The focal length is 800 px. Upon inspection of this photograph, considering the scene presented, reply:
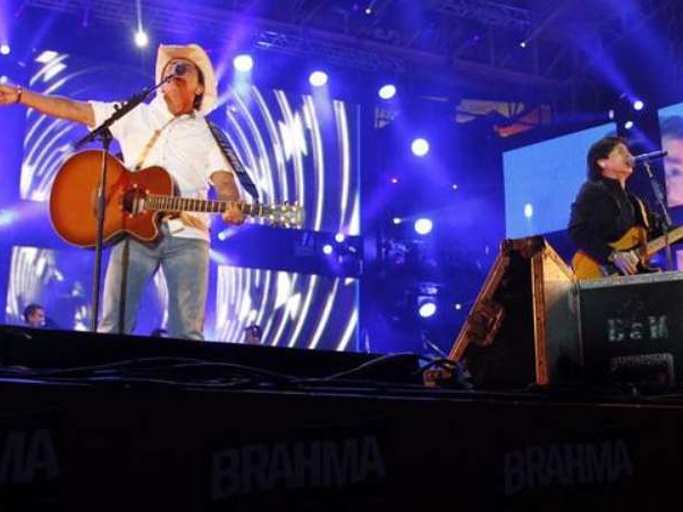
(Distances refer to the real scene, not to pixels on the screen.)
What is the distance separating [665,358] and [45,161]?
28.1 ft

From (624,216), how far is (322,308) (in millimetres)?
6563

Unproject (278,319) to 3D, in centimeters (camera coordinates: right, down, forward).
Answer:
(-84, 85, 1077)

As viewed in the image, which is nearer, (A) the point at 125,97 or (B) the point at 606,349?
(B) the point at 606,349

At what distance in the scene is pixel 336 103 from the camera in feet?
38.4

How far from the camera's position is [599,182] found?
508cm

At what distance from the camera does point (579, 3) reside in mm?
10709

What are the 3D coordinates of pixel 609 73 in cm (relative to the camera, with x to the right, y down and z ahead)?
(387, -263, 1139)

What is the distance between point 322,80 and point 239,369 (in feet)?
35.3

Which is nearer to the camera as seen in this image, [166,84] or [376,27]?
[166,84]

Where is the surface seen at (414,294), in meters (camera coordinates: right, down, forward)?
(1.08, 0.57, 11.81)

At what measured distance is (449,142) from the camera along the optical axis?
12.8 metres

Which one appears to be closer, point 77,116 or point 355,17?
point 77,116

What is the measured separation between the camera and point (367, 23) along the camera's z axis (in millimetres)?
10780

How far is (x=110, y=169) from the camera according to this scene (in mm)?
4758

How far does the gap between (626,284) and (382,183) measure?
9.15 m

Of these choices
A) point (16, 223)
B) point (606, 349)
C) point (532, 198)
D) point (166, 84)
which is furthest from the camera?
point (532, 198)

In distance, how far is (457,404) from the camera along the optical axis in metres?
0.96

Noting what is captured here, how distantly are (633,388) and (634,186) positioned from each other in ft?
31.2

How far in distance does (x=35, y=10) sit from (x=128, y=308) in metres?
7.00

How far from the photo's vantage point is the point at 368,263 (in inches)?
456

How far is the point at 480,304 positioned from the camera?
117 inches

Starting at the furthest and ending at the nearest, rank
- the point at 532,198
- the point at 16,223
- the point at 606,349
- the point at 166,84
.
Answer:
the point at 532,198 → the point at 16,223 → the point at 166,84 → the point at 606,349
